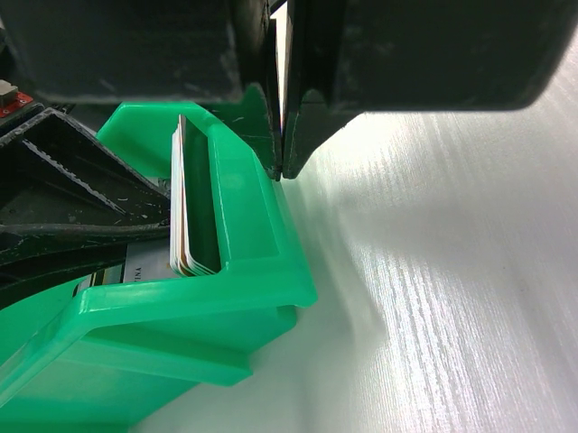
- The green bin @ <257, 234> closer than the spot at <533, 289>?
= No
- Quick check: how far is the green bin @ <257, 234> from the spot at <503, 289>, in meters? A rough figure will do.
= 0.08
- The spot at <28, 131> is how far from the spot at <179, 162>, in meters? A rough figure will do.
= 0.06
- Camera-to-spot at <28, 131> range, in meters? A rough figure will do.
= 0.14
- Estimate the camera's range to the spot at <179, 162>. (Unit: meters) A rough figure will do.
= 0.15
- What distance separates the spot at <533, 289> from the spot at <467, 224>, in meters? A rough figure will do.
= 0.03
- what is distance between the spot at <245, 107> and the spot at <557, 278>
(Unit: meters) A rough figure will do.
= 0.09
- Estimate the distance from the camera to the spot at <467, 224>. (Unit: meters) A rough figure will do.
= 0.11
